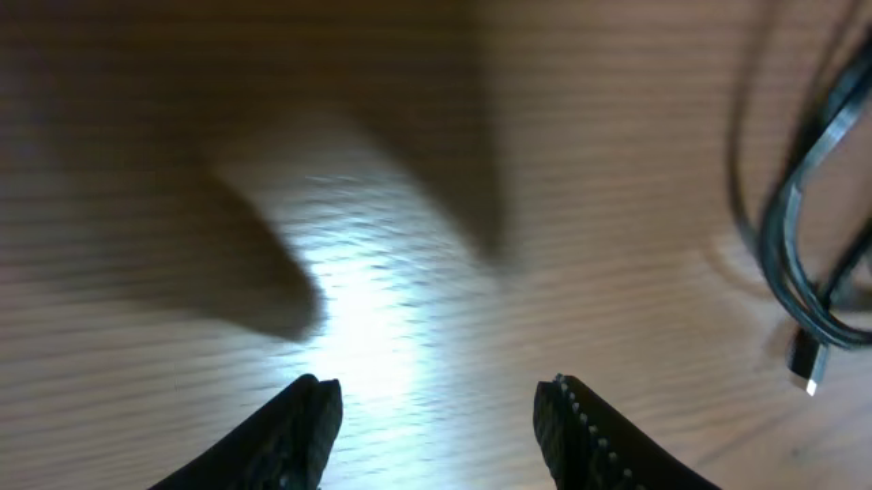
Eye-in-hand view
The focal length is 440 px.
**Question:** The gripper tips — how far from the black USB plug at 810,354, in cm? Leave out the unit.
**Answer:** 18.0

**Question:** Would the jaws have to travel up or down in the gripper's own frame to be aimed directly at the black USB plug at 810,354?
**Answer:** down

